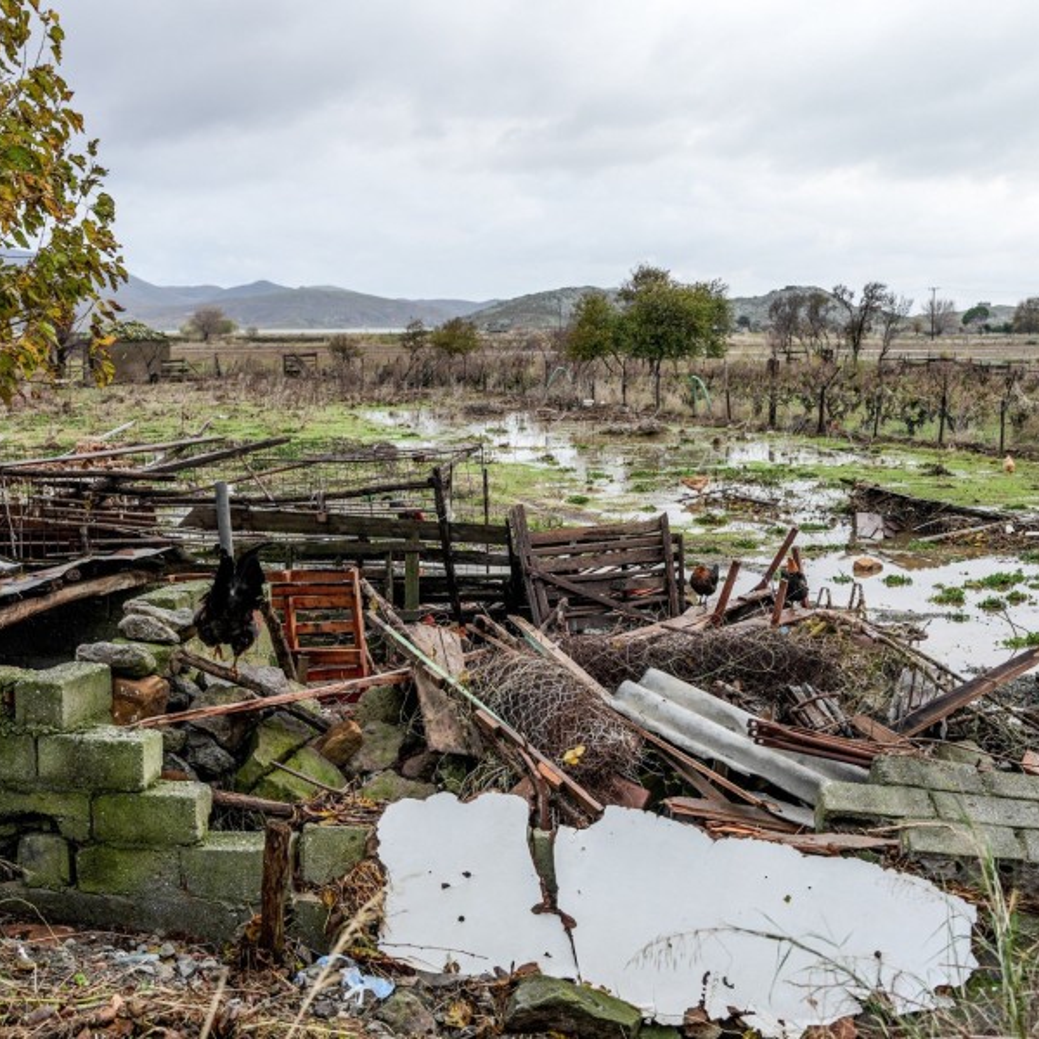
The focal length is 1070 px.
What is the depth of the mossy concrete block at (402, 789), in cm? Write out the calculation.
Edges: (360, 794), (431, 783)
Actual size ~ 36.9 cm
Size in the image = sqrt((431 - 360)**2 + (794 - 783)**2) = 72 px
Distance = focal length * actual size / size in the image = 1070 * 36.9 / 72 = 548.4 cm
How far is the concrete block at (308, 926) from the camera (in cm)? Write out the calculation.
Edges: (309, 893), (309, 950)
Actual size ~ 25.4 cm
Size in the image = 950 - 893 = 57 px
Distance = focal length * actual size / size in the image = 1070 * 25.4 / 57 = 476.8 cm
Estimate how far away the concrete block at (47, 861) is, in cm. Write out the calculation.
Edges: (44, 833), (44, 889)
Actual size ~ 26.6 cm
Size in the image = 889 - 833 = 56 px
Distance = focal length * actual size / size in the image = 1070 * 26.6 / 56 = 508.2 cm
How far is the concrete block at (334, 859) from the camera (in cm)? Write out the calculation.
Edges: (296, 852), (368, 852)
Actual size ~ 33.0 cm
Size in the image = 368 - 296 = 72 px
Distance = focal length * actual size / size in the image = 1070 * 33.0 / 72 = 490.4 cm
